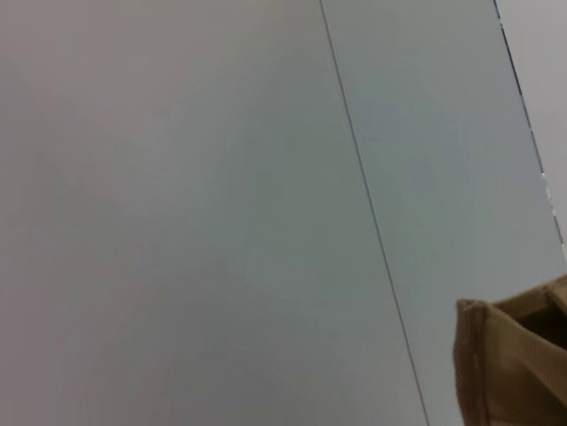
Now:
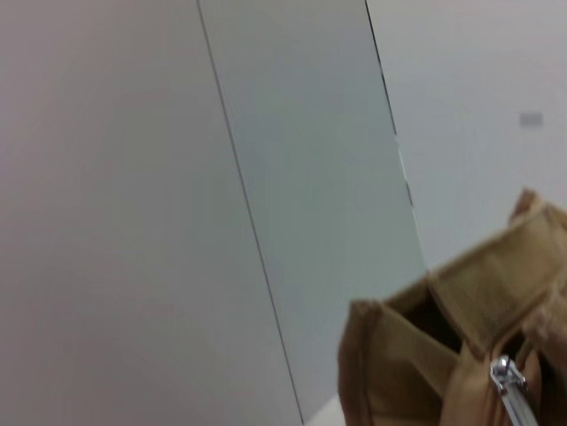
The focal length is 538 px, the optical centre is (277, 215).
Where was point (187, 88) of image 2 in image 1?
[323, 131]
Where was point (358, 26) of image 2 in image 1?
[496, 63]
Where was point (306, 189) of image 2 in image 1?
[440, 225]
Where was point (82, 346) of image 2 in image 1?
[229, 360]
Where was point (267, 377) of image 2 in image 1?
[402, 411]
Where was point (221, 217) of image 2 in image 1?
[354, 250]
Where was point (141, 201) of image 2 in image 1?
[280, 232]
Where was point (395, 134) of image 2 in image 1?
[541, 170]
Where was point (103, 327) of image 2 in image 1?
[246, 344]
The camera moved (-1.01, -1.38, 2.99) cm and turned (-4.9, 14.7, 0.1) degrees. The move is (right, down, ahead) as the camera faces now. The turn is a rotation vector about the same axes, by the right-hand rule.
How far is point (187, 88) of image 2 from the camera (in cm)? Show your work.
In image 1: (323, 131)
Lens distortion: small
Without the rotation = (323, 131) rotated by (4.9, -14.7, -0.1) degrees = (183, 82)
Parallax in y = 82 - 88 = -6 px, too small to triangulate
Estimated depth ≈ 50.0 cm
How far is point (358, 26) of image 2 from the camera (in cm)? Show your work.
In image 1: (496, 63)
Lens distortion: small
Without the rotation = (496, 63) rotated by (4.9, -14.7, -0.1) degrees = (351, 24)
Parallax in x = 351 - 358 = -7 px, too small to triangulate
Estimated depth ≈ 80.0 cm
